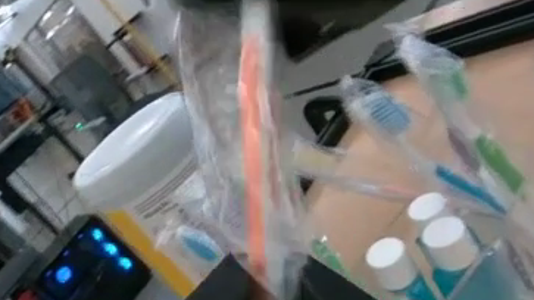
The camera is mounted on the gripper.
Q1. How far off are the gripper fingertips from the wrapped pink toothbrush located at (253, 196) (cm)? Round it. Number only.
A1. 2

